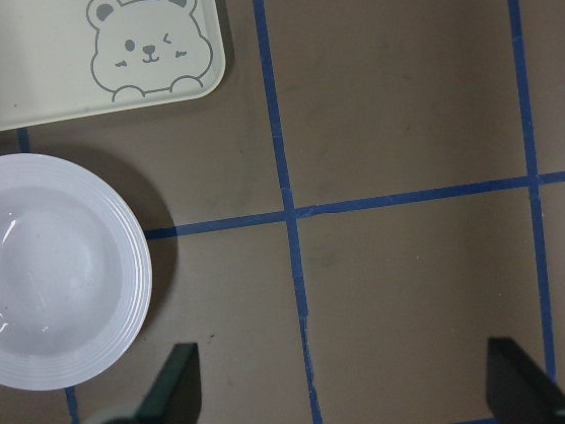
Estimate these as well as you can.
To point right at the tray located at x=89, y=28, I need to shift 216mm left and 168mm up.
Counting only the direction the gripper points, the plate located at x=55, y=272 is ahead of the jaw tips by 297mm.
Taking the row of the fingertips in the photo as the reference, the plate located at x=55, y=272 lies above it.
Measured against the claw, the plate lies left.
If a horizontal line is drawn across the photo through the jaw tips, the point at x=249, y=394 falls below it.
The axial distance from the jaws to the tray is 304mm.
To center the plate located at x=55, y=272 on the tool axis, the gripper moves 259mm left and 66mm down.
